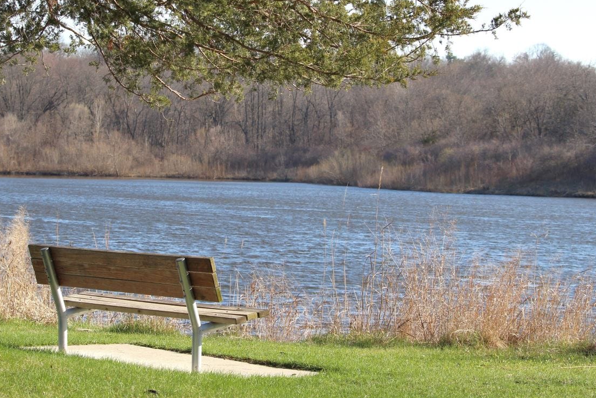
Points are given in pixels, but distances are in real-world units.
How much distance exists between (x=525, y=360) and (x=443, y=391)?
14.6ft

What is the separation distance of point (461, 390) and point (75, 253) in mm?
3291

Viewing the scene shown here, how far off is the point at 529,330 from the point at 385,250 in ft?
49.9

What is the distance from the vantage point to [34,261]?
14147mm

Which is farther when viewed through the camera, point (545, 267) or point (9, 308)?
point (545, 267)

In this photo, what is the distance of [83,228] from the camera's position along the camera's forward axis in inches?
2080

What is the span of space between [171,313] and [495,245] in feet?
111

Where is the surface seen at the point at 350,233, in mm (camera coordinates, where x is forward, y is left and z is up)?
(51266, -1550, -1022)

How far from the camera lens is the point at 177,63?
17.6 metres

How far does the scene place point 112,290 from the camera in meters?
13.4

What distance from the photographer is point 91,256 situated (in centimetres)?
1324

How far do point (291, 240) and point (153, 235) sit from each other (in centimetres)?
437

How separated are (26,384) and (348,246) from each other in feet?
102

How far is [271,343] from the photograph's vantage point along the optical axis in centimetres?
1781

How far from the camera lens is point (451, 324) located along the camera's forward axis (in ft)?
62.0

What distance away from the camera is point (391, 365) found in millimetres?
14568

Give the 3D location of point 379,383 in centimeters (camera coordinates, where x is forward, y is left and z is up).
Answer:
(1246, -58, -133)

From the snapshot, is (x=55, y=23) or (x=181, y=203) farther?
(x=181, y=203)

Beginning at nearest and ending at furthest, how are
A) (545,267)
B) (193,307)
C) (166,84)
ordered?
(193,307)
(166,84)
(545,267)

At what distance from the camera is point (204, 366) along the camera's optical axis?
45.0 feet

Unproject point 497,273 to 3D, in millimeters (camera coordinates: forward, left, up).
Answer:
(20690, -2387, -887)

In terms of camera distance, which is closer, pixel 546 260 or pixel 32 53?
pixel 32 53

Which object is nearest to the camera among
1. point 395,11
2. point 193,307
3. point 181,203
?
point 193,307
